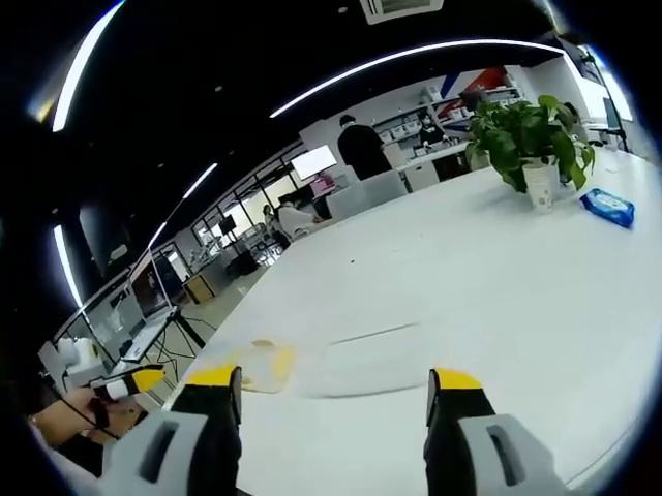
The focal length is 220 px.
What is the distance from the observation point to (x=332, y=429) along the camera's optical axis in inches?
8.15

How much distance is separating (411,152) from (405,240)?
4.558m

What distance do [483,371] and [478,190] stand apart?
28.19 inches

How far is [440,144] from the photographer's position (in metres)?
3.114

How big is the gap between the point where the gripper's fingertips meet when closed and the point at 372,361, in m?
0.179

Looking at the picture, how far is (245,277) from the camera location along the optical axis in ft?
15.005

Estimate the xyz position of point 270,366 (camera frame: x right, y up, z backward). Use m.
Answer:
(-0.118, -0.192, -0.371)

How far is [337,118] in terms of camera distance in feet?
13.724

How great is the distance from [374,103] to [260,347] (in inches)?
206.18

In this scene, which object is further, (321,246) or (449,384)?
(321,246)

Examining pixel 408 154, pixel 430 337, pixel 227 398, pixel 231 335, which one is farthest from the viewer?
pixel 408 154

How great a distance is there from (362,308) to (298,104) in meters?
4.583

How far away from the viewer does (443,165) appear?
9.230 ft

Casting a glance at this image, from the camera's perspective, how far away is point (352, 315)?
402mm

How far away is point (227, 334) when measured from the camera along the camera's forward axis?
597 mm

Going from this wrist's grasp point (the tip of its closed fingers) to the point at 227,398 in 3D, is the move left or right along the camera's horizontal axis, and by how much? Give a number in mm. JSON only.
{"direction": "left", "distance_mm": 55}

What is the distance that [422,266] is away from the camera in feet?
1.410

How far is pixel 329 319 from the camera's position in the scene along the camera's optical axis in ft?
1.391

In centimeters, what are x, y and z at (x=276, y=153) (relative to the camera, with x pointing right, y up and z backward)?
(-150.8, 302.4, -516.7)

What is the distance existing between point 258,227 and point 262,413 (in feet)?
18.388

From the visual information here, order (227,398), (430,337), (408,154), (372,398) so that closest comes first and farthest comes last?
(227,398) → (372,398) → (430,337) → (408,154)

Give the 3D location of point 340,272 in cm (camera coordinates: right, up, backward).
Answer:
(2.2, -1.9, -60.2)

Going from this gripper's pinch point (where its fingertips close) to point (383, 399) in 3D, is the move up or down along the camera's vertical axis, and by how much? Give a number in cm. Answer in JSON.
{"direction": "down", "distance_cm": 10.4}

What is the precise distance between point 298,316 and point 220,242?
5508 millimetres

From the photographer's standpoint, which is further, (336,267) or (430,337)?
(336,267)

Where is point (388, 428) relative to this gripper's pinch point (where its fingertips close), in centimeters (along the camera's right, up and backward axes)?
(4.8, -11.9, -5.2)

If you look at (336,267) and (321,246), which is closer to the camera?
(336,267)
